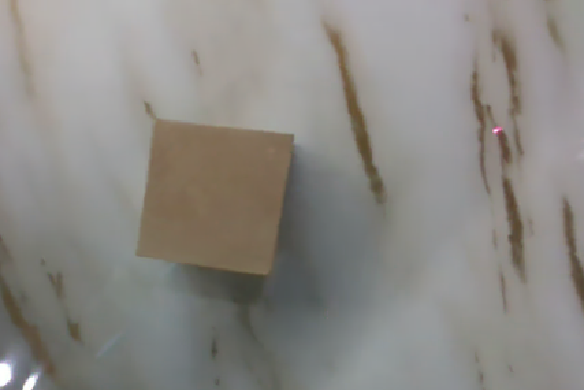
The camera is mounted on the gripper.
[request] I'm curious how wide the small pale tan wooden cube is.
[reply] 55 millimeters.
